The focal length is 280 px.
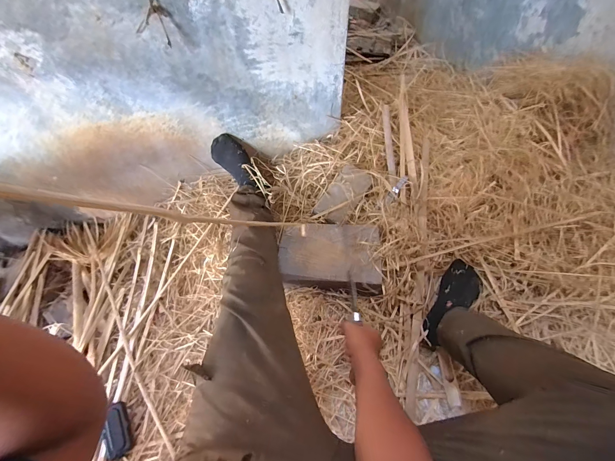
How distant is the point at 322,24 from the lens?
26.62 inches

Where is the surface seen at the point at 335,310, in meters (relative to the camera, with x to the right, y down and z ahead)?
(0.074, 0.210, 0.724)

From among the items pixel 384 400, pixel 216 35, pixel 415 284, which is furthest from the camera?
pixel 415 284

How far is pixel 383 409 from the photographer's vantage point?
36.4 cm

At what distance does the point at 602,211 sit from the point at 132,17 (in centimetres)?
116.5

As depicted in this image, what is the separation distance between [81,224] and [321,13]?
0.962 metres

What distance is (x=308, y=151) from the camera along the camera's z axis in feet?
3.111

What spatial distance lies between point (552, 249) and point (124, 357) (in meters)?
1.115

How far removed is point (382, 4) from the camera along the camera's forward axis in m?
1.544

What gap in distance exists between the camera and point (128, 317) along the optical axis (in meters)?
0.776

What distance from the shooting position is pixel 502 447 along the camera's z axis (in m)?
0.309

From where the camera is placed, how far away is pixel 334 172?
0.928m

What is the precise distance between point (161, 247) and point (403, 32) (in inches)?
62.86

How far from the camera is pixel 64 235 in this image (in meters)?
0.895

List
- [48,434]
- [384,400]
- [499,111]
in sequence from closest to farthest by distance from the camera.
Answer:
1. [48,434]
2. [384,400]
3. [499,111]

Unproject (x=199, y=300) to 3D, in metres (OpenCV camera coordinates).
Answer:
(-0.319, 0.208, 0.815)

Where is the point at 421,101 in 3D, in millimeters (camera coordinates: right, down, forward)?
(440, -498, 1067)

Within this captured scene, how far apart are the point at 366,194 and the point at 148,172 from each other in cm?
68.6

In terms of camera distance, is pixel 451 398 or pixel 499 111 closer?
pixel 451 398

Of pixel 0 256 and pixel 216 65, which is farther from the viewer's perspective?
pixel 0 256

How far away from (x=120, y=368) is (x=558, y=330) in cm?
108.2

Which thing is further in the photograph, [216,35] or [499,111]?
[499,111]

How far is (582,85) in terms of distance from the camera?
2.489 ft
